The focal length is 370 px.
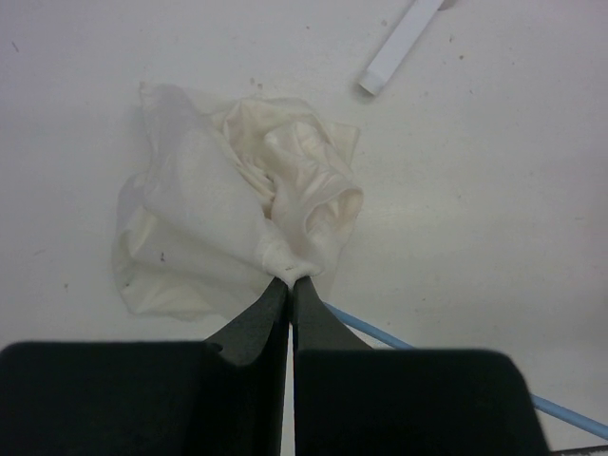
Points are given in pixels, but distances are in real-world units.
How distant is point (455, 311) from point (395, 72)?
0.304m

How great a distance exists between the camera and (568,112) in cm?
48.1

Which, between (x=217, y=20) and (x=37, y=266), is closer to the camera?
(x=37, y=266)

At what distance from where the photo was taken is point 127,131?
16.88 inches

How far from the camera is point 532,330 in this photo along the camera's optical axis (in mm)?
447

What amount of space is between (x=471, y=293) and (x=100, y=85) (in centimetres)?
50.6

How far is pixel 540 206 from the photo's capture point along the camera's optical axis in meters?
0.464

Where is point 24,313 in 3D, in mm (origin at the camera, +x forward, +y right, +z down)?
(399, -312, 90)

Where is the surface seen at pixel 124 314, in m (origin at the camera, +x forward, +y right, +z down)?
(0.408, -0.206, 0.093)

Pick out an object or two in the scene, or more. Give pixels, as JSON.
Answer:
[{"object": "t-shirt", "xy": [228, 209]}]

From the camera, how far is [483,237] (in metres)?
0.453

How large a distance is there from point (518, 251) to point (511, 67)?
0.240 m

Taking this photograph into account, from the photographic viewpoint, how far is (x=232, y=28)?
45.2cm

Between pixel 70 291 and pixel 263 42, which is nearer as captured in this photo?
pixel 70 291

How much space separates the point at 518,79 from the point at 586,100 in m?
0.098

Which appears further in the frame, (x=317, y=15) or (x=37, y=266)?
(x=317, y=15)

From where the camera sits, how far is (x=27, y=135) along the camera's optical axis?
1.371 feet

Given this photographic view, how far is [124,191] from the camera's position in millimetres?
419
